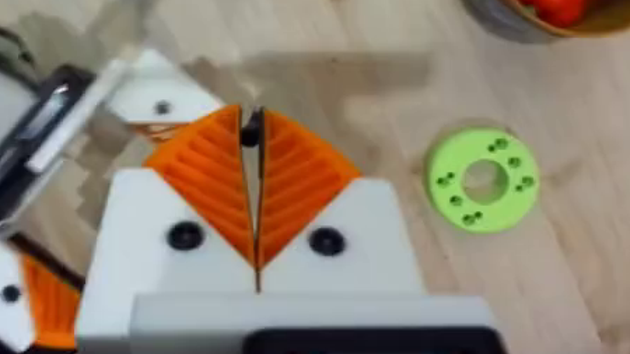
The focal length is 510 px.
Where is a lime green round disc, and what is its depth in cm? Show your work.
Position in the image: (492, 214)
Edge pixels: (443, 139), (522, 218)
Size in pixels = √((522 - 443)² + (218 - 139)²) = 112 px
Real size ≈ 9.2 cm
Depth = focal length × real size / size in pixels = 510 × 9.2 / 112 = 41.9 cm
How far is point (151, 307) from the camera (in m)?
0.11
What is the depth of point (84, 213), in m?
0.47
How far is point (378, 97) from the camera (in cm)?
44.2
